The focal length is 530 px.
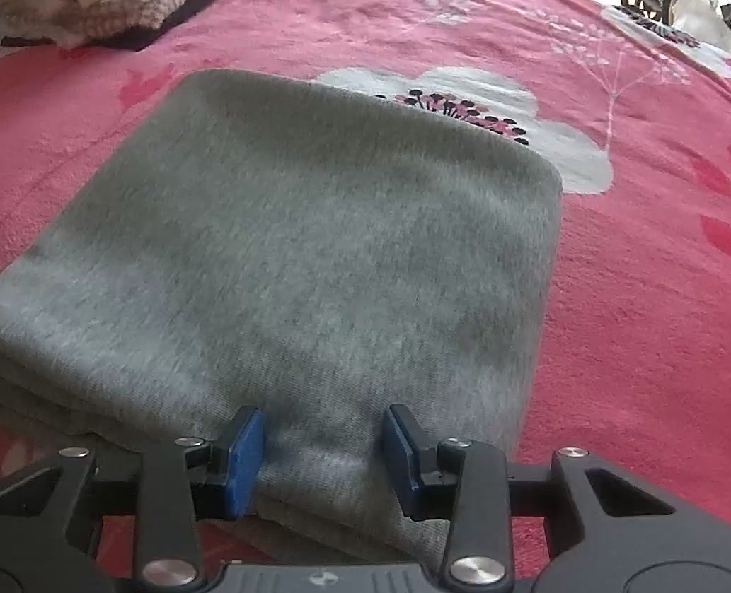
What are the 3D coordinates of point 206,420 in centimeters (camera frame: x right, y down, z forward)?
(-4.5, 3.6, 14.5)

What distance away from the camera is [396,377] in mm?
173

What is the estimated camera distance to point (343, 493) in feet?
0.439

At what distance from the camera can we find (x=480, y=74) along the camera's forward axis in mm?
441

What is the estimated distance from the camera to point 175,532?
0.066 metres

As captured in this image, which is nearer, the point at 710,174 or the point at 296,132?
the point at 296,132

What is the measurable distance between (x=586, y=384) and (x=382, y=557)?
149 mm

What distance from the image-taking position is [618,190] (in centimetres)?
34.8

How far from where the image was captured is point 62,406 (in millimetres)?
171

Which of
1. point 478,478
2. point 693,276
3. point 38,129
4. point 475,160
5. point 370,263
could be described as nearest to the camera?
point 478,478

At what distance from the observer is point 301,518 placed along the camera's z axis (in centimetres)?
14.2

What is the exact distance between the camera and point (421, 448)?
107 mm

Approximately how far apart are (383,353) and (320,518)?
0.061 m

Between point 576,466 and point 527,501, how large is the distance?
0.011m

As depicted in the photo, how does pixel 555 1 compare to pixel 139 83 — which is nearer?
pixel 139 83

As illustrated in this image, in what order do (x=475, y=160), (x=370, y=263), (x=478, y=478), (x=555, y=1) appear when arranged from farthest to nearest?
(x=555, y=1) → (x=475, y=160) → (x=370, y=263) → (x=478, y=478)

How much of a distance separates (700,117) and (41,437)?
605 millimetres

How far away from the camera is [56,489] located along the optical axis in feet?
0.231

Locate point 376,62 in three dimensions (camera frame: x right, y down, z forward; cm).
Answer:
(1.2, -20.7, 43.8)

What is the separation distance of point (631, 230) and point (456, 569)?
31.7 cm

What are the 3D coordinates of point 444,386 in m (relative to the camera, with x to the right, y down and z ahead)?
(0.026, 0.030, 0.172)

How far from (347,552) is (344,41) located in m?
0.457

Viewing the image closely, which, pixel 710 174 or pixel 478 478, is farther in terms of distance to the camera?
pixel 710 174
